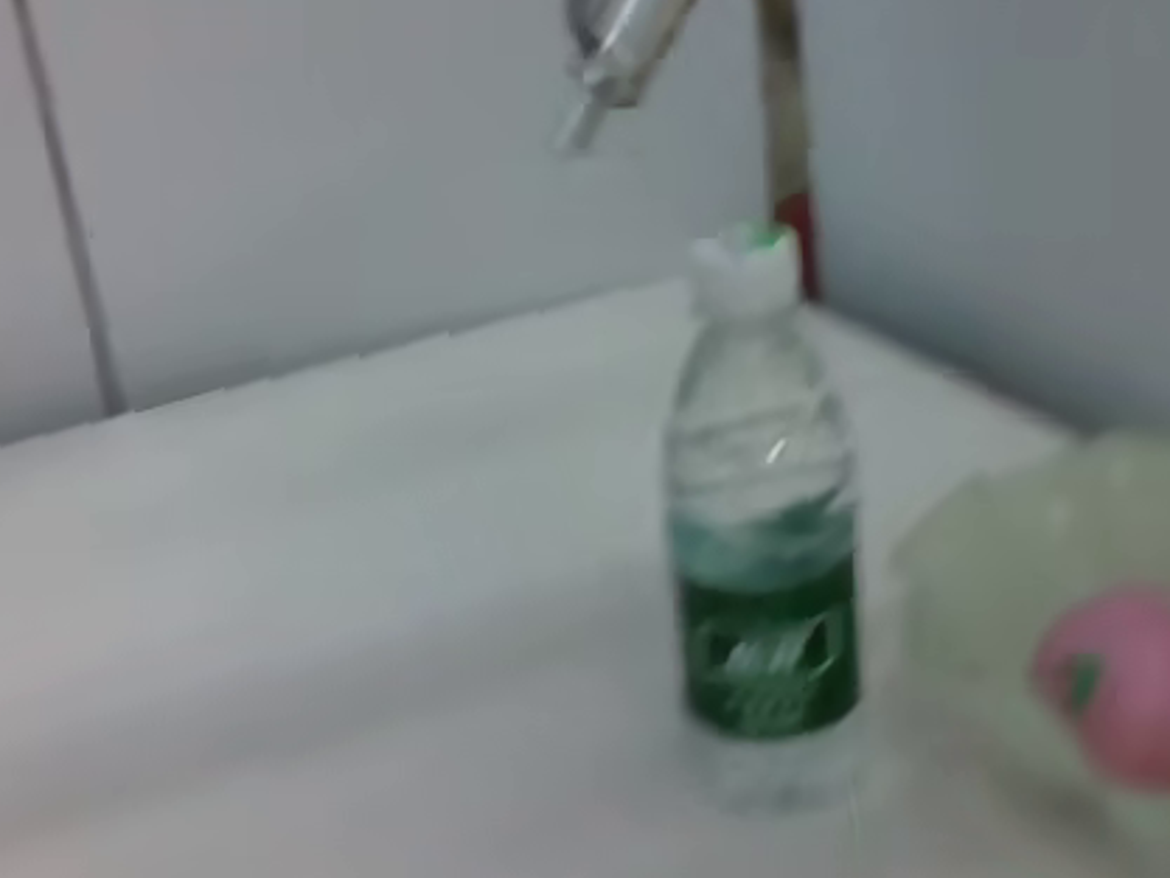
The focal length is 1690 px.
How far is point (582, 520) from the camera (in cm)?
74.5
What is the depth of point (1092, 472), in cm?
62.9
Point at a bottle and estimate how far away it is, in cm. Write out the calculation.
Position in the image: (761, 506)
Opposite edges: (751, 228), (772, 808)
Size in the image = √((772 − 751)² + (808 − 228)²) = 580 px
True size ≈ 18.3 cm
Depth = focal length × true size / size in the image = 1690 × 18.3 / 580 = 53.3 cm
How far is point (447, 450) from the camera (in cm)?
83.2
